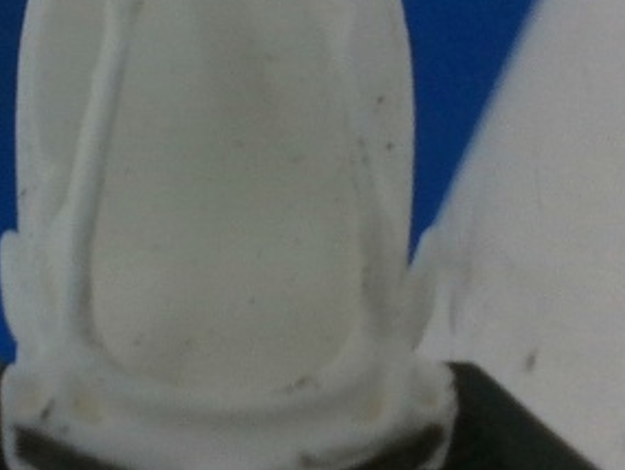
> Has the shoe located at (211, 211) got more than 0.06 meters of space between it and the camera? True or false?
true
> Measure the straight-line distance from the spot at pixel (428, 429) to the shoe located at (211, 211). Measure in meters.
approx. 0.034 meters
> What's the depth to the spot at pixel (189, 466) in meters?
approx. 0.098 meters
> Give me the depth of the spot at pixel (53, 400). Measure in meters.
approx. 0.101 meters
